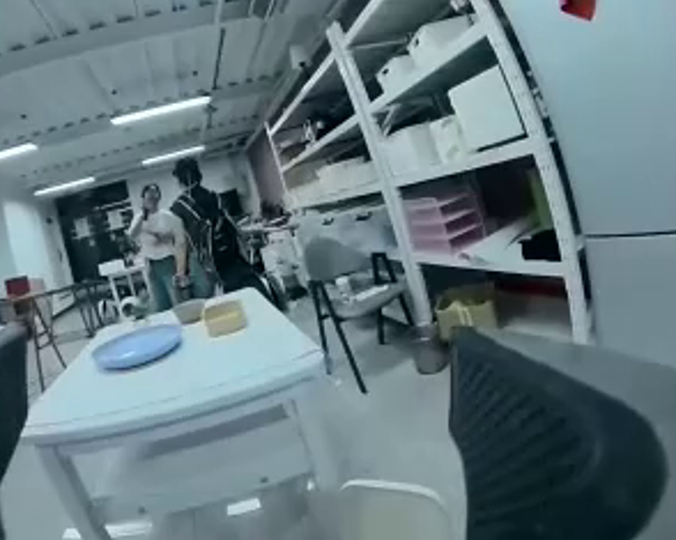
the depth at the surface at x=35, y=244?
About 429.9 centimetres
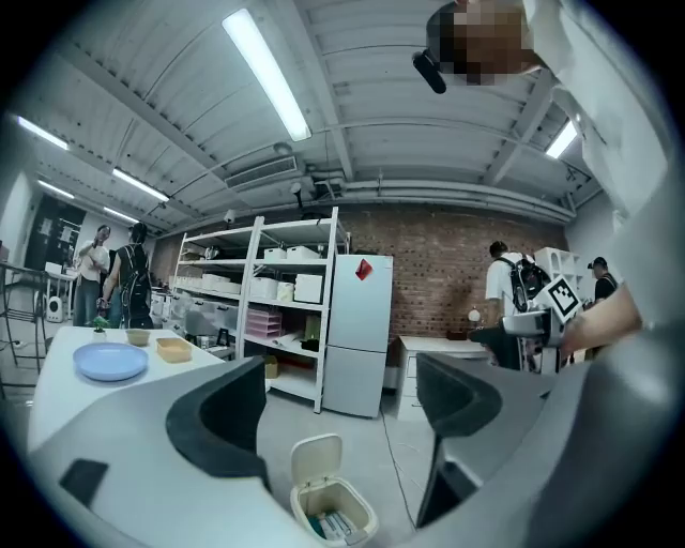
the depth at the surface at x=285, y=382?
About 145.6 centimetres
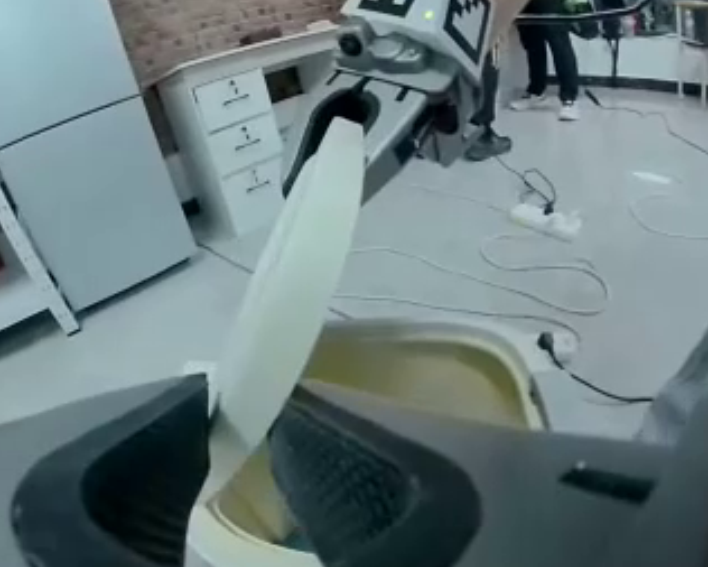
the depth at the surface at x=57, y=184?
About 74.7 centimetres
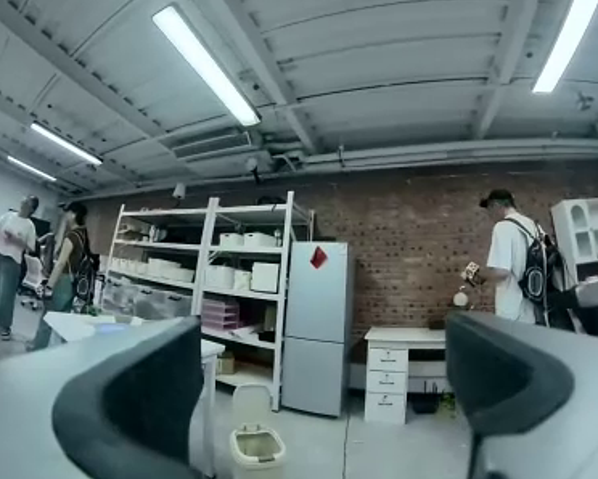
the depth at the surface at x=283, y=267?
About 222.7 centimetres
